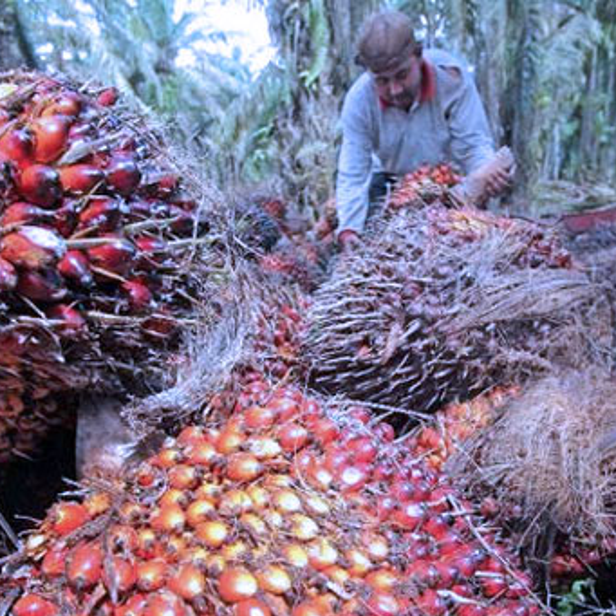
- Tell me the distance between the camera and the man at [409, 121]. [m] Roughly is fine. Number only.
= 3.1
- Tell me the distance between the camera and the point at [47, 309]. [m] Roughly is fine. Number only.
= 1.3
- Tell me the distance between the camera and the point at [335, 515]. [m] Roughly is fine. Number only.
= 1.4
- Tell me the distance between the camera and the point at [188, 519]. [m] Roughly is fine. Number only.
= 1.3
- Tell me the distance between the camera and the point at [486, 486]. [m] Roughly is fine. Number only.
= 1.6
